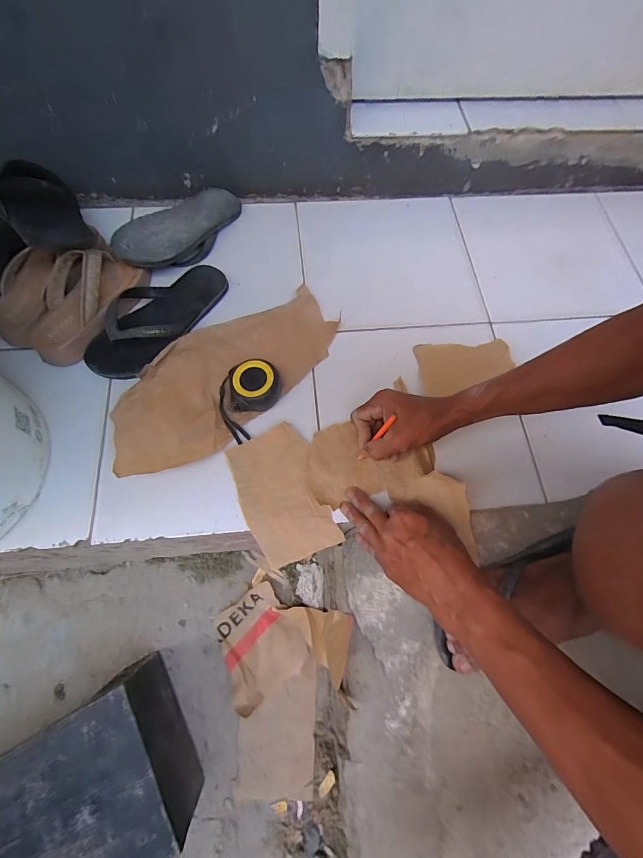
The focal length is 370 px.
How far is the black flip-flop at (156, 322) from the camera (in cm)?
56.6
